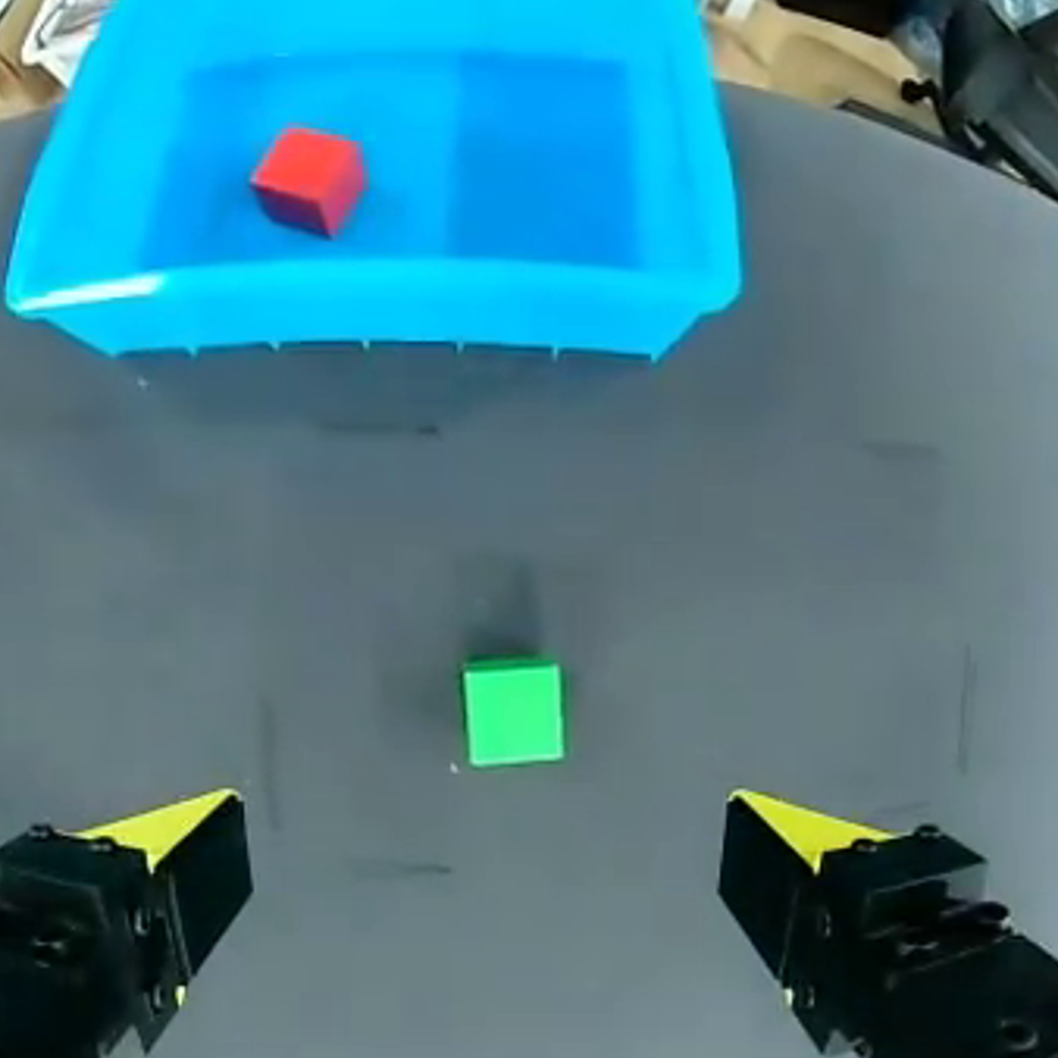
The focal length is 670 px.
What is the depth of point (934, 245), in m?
0.243
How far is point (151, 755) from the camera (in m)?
0.215
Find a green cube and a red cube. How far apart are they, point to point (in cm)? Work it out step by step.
Green cube: at (511, 699), depth ≈ 19.7 cm
Red cube: at (311, 176), depth ≈ 19.1 cm
Offset across the image ≈ 18.7 cm
Depth offset = 19.7 − 19.1 = 0.6 cm
Total distance = √(offset across the image² + depth offset²) = √(18.7² + 0.6²) = 18.7 cm
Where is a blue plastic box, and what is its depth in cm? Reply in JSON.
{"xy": [521, 82], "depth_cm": 22.6}
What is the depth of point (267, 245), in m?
0.219
